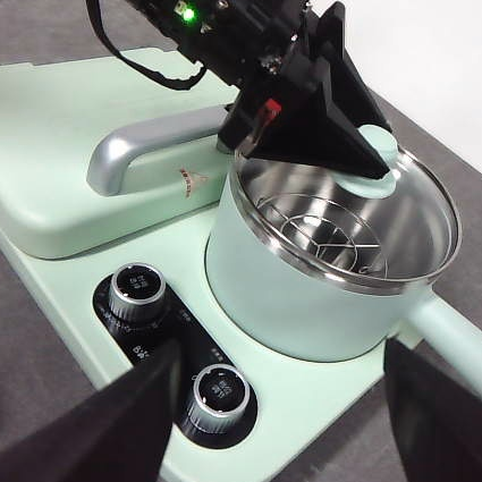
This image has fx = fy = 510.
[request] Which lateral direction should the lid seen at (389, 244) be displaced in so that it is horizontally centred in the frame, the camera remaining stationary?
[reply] Left.
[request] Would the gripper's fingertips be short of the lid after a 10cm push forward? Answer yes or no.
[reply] Yes.
